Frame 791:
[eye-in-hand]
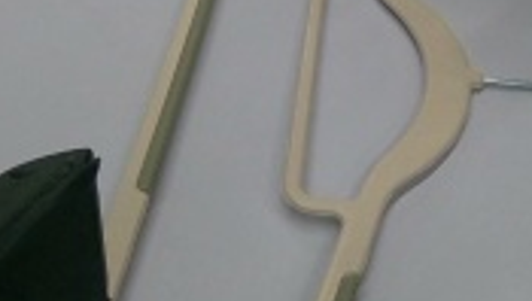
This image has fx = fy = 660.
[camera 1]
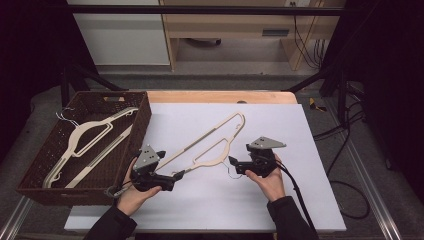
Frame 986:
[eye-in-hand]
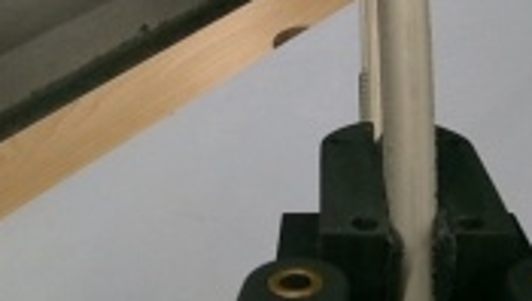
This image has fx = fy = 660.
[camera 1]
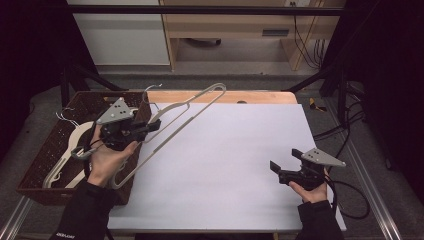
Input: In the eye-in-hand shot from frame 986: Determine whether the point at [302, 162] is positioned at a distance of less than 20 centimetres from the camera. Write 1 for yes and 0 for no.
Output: 0
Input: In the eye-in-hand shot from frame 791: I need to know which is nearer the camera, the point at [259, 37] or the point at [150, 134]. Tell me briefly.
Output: The point at [150, 134], I think.
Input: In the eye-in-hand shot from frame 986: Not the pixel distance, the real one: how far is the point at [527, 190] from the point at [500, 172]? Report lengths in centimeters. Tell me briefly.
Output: Straight line: 2.2 centimetres.
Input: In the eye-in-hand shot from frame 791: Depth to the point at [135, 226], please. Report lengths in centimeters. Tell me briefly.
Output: Roughly 22.8 centimetres from the viewpoint.
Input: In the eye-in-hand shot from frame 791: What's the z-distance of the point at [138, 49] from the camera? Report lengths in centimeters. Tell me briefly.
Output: About 29.5 centimetres from the camera.
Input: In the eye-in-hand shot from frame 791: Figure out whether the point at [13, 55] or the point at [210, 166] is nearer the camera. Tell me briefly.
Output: Going with the point at [210, 166].
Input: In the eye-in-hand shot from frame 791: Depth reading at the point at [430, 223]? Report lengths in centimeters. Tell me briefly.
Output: Roughly 22.7 centimetres from the viewpoint.
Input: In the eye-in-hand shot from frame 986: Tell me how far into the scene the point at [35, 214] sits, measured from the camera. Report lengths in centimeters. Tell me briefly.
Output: About 44.4 centimetres from the camera.
